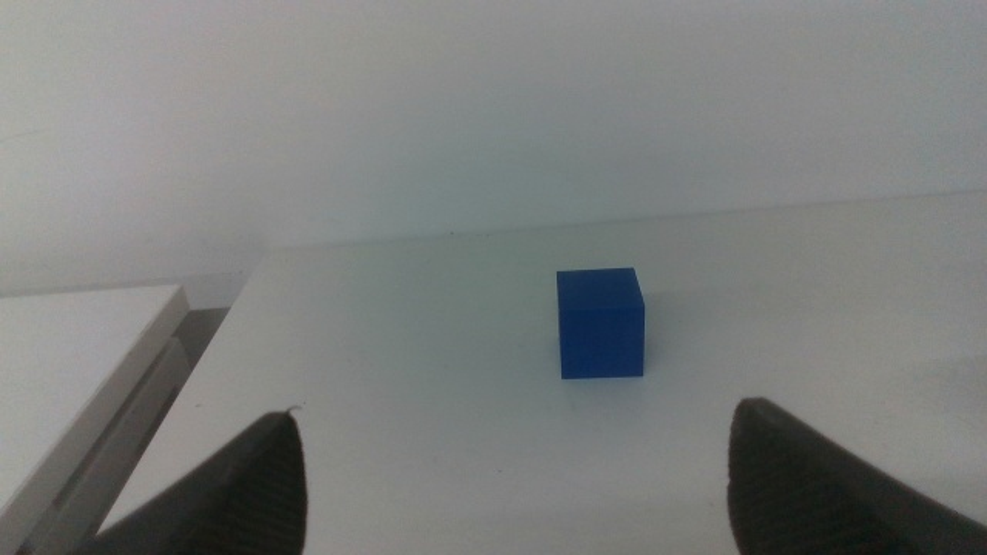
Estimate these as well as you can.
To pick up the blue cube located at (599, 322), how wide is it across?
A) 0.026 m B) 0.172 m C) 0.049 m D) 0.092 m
C

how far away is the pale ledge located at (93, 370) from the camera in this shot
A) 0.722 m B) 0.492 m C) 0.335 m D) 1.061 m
B

